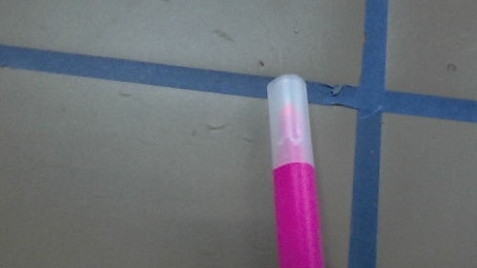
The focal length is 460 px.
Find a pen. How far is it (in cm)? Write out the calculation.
Pixel: (298, 244)
Opposite edges: (276, 236), (320, 232)
Size in pixels = sqrt((320 - 276)^2 + (236 - 232)^2) = 44 px
Physical size: about 1.5 cm
Distance = focal length * physical size / size in pixels = 460 * 1.5 / 44 = 15.7 cm
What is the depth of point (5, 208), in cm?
16.8
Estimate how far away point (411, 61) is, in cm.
19.2
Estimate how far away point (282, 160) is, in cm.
16.3
